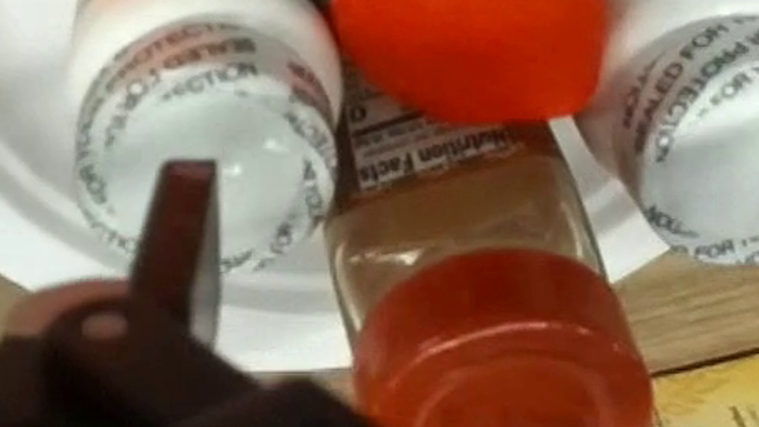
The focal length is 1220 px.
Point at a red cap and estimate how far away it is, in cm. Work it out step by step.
Location: (496, 359)
Edge pixels: (355, 387), (636, 347)
Apparent span = sqrt((636 - 355)^2 + (387 - 347)^2) = 284 px
True span ≈ 4.1 cm
Distance from the camera = focal length * true span / apparent span = 1220 * 4.1 / 284 = 17.6 cm
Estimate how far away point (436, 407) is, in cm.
17.6
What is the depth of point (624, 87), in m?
0.19
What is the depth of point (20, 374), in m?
0.11
